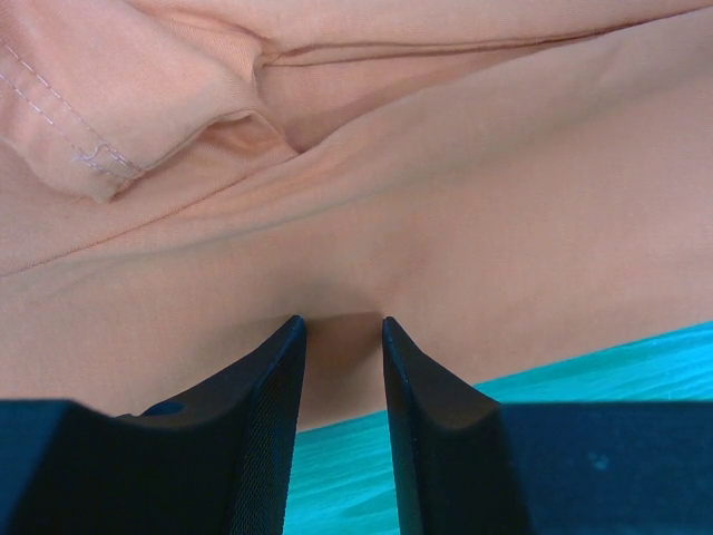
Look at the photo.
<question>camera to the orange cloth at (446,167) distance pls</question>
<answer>148mm</answer>
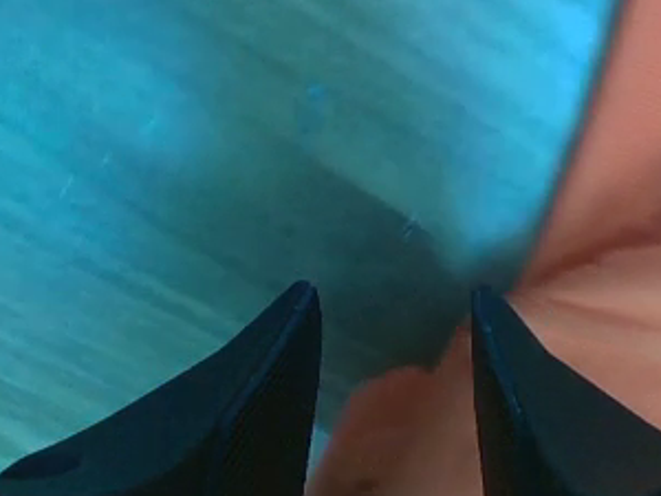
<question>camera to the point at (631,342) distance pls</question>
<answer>162mm</answer>
